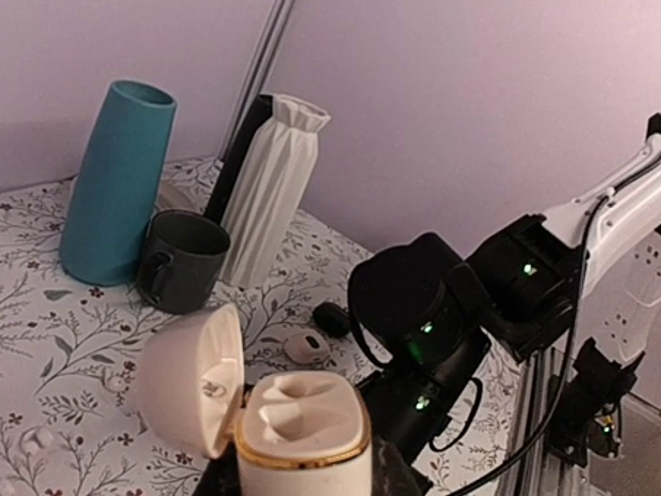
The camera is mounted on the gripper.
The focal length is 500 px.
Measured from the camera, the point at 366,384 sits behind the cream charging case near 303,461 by 27.7 cm.
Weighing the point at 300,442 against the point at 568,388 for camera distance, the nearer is the point at 300,442.
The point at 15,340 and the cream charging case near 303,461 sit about 43.5 cm from each other.
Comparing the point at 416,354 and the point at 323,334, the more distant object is the point at 323,334.
